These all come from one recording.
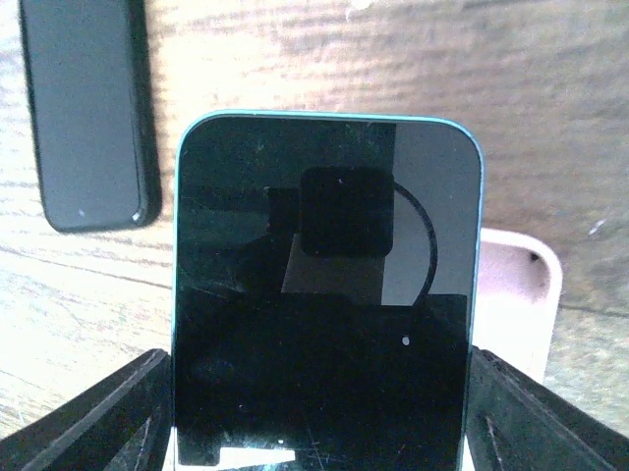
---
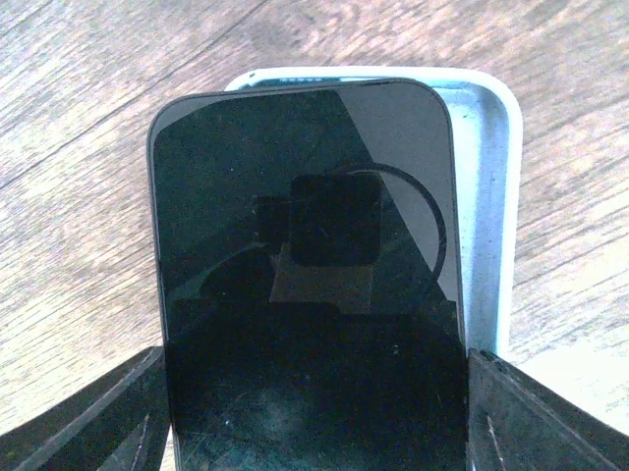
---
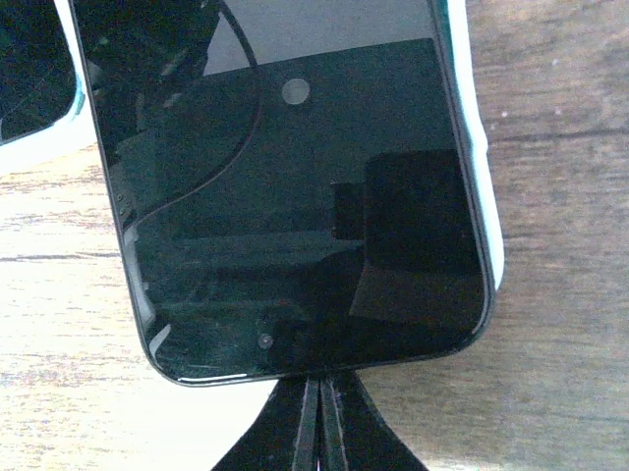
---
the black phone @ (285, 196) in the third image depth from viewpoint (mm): 76
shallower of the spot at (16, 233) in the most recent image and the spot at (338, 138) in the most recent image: spot at (338, 138) in the most recent image
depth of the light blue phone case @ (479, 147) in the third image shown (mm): 77
